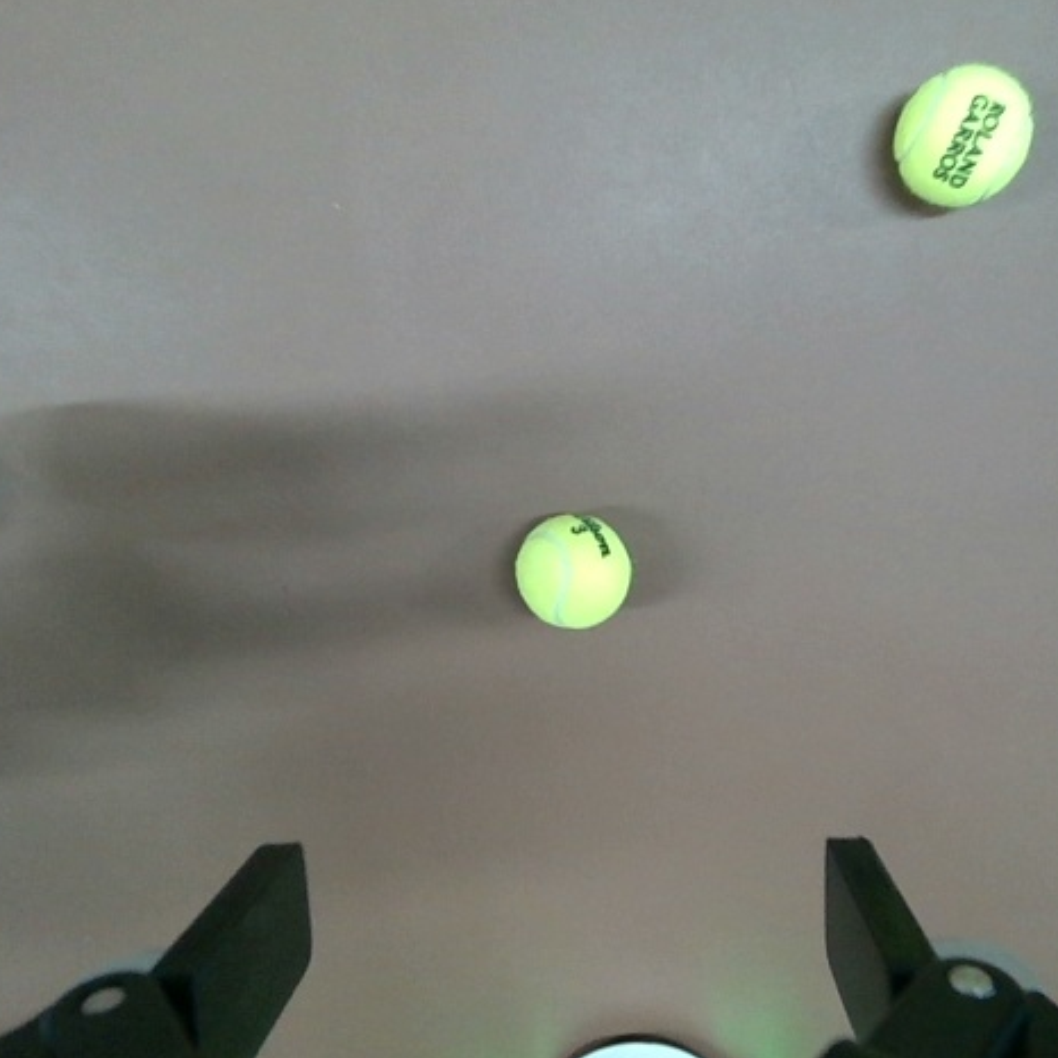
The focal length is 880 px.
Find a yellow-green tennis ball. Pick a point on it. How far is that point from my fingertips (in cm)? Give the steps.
Where the fingertips would meet: pixel (567, 854), depth ≈ 16.4 cm
Yellow-green tennis ball: pixel (966, 128), depth ≈ 43.2 cm
Forward = object depth − fingertip depth = 43.2 − 16.4 = 26.8 cm
Right of the fingertips ≈ 18.0 cm
Down from the fingertips ≈ -26.1 cm
Straight-line distance = √(forward² + right² + down²) = √(26.8² + 18.0² + (-26.1)²) = 41.5 cm
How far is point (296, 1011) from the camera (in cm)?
65.8
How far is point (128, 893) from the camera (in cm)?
62.5
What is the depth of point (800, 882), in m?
0.634
